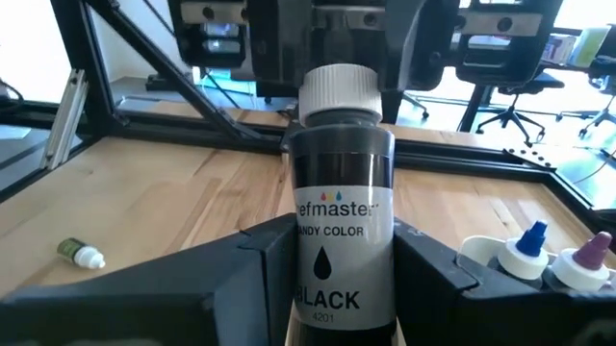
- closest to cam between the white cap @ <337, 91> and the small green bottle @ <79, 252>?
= white cap
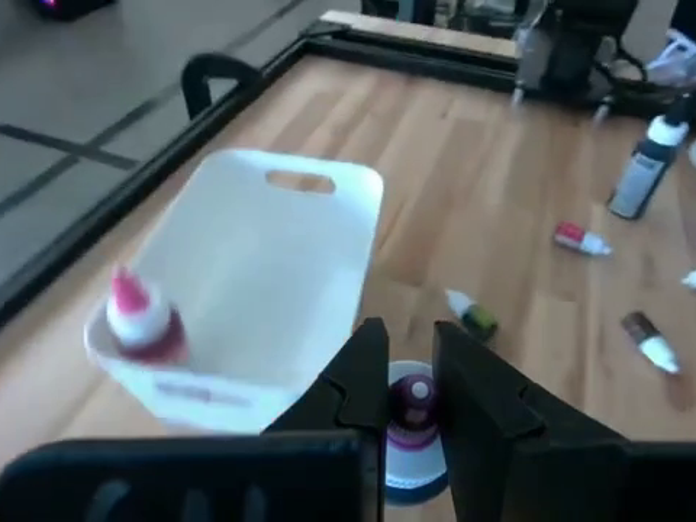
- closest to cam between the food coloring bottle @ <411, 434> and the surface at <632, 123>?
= food coloring bottle @ <411, 434>
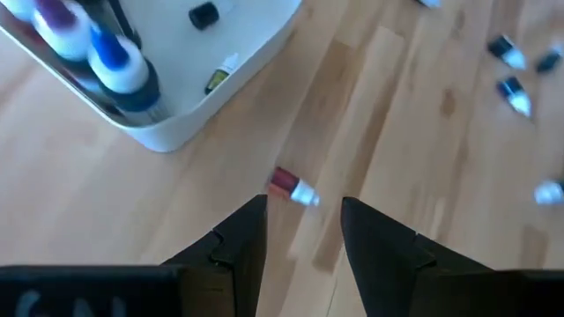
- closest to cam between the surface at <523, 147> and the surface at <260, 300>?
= surface at <260, 300>
